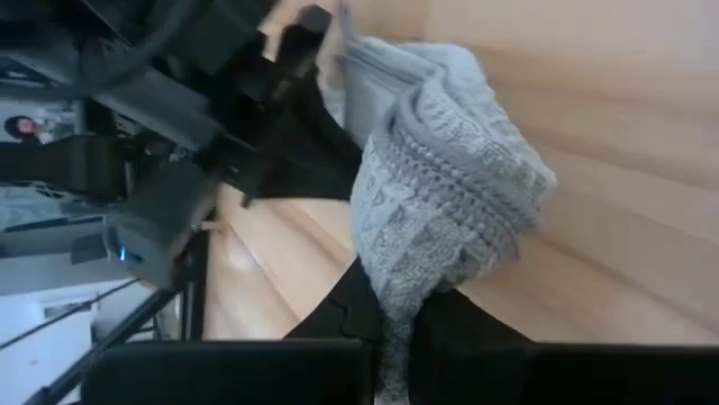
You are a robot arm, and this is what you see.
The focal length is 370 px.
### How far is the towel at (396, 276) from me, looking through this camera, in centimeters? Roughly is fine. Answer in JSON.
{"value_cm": 8}

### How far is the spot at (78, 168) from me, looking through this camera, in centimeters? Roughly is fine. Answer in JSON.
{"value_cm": 39}

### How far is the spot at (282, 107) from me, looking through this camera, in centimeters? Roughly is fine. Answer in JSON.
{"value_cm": 19}

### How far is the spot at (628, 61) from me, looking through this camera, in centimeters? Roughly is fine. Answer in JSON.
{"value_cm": 12}

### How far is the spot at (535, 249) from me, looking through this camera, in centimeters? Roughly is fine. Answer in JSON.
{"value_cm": 15}

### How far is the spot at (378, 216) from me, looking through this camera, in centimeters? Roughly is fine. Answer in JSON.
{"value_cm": 9}

